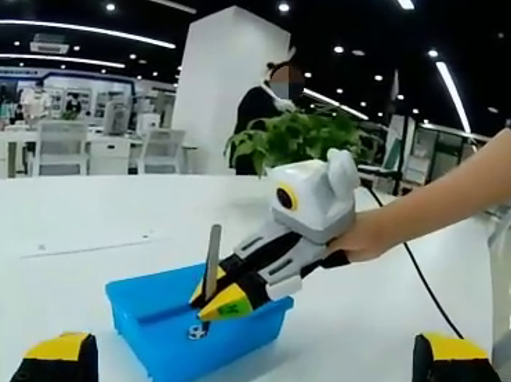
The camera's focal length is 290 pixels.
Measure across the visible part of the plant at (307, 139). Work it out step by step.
Real size ≈ 40.4 cm
Endpoints: (227, 149), (364, 132)
Size in the image = sqrt((364 - 227)^2 + (149 - 132)^2) = 138 px
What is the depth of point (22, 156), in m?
2.36
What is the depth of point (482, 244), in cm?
88.0
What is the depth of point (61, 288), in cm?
30.3
